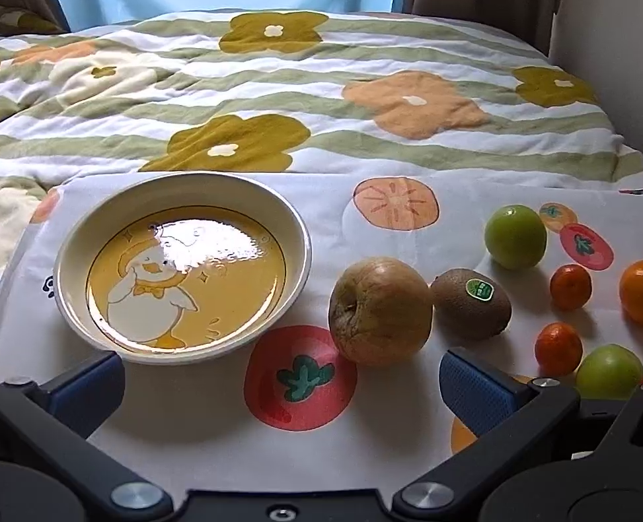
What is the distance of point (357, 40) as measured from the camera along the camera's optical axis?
1.136m

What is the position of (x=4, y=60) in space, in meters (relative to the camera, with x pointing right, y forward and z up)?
(-0.825, 1.017, 0.525)

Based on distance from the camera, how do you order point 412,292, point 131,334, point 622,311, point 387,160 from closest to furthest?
point 412,292 → point 131,334 → point 622,311 → point 387,160

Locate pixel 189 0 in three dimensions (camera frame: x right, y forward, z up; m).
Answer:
(-0.434, 1.453, 0.881)

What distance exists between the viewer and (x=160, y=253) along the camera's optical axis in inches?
15.42

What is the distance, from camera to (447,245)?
1.388ft

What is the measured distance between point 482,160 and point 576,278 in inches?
20.20

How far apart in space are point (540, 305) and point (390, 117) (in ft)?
1.990

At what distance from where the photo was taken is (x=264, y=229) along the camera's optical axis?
16.18 inches

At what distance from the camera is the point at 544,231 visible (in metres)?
0.385

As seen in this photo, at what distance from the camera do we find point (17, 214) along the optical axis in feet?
2.275

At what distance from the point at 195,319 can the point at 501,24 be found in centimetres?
152.7

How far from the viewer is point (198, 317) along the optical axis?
13.78 inches

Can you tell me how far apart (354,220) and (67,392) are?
1.157ft

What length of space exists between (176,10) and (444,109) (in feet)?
3.486

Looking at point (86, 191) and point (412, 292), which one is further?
point (86, 191)

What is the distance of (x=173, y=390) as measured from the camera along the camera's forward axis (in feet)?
1.032

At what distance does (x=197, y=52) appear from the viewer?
1111mm

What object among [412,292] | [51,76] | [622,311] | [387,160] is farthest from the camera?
[51,76]

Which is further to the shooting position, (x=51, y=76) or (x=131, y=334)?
(x=51, y=76)

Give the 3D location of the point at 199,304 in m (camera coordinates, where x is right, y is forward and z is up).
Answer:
(-0.090, 0.358, -0.033)

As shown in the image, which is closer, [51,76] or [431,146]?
[431,146]

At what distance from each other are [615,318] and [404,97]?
707 millimetres
